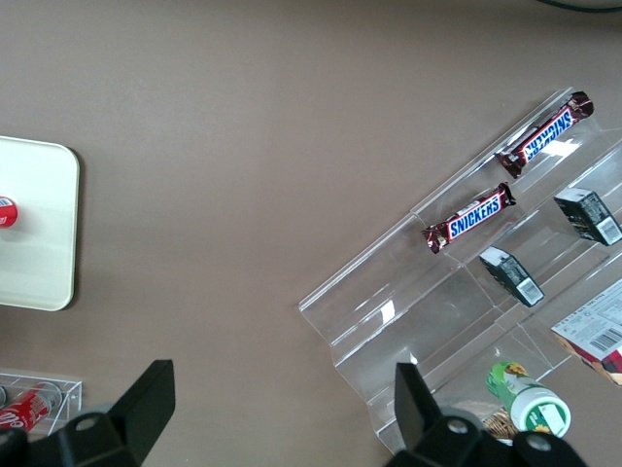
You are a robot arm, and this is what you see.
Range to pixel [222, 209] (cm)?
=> 59.7 cm.
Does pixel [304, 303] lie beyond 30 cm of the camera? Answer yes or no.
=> Yes.
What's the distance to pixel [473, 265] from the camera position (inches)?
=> 22.2 in.
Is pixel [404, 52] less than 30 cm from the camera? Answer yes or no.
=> No.
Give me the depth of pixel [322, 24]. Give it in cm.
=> 55.8 cm.
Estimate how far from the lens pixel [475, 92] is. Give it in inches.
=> 22.5 in.
